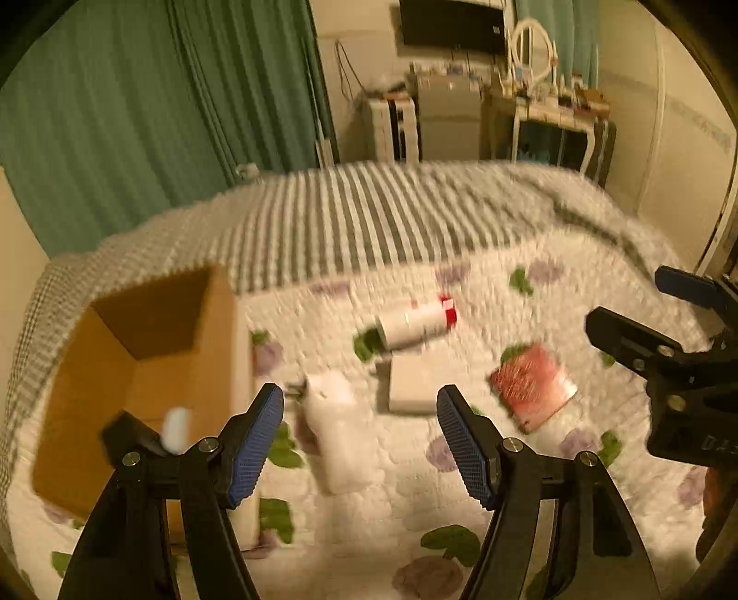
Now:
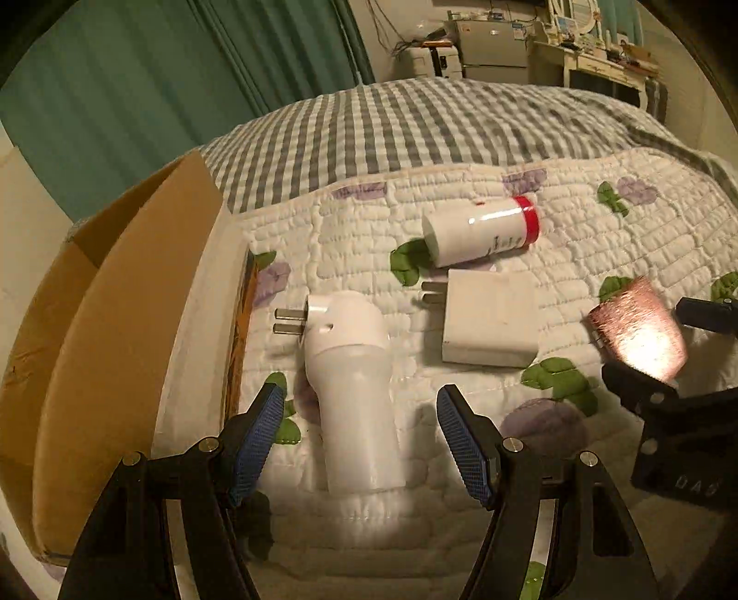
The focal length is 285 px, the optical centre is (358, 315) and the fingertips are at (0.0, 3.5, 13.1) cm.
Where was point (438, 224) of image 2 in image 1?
[385, 323]
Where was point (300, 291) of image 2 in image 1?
[291, 365]
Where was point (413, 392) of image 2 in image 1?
[372, 430]
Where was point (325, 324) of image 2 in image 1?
[318, 392]
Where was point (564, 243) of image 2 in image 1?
[477, 323]
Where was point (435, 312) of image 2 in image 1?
[383, 379]
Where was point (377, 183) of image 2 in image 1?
[343, 282]
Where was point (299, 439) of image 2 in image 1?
[301, 464]
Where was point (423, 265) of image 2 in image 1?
[376, 347]
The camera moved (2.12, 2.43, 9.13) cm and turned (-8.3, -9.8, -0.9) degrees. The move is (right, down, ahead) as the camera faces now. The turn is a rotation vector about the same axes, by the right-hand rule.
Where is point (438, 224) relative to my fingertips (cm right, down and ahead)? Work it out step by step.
In image 1: (385, 323)
Lens distortion: too large to triangulate
Depth by eye ≈ 15.8 cm
Right of the camera ≈ 4.7 cm
Down from the camera ≈ -5.4 cm
Offset = (right, down, depth) - fingertips = (4.7, -5.4, 15.8) - (0.0, 3.5, 13.1) = (4.7, -8.9, 2.7) cm
Between the fingers? no
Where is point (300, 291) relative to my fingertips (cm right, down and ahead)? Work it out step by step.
In image 1: (291, 365)
Lens distortion: small
Corrected for the turn = (291, 365) rotated by (8.3, 9.8, 0.9) degrees = (341, 322)
Shift in x = 341 - 300 = 41 px
Pixels from centre = 341 - 358 = -17 px
Depth = (focal length · move right - pixels from centre · move ahead) / shift = (285 · 2.12 - (-17) · 9.13) / 41 = (604.2 - (-155.21)) / 41 = 759.41 / 41 = 18.5 cm
Right of the camera = (x - centre x) · depth / focal length = (300 - 358) · 18.5 / 285 = -3.8 cm
Down from the camera = (y - centre y) · depth / focal length = (291 - 315) · 18.5 / 285 = -1.6 cm
Offset = (right, down, depth) - fingertips = (-3.8, -1.6, 18.5) - (0.0, 3.5, 13.1) = (-3.8, -5.1, 5.4) cm
Between the fingers? no
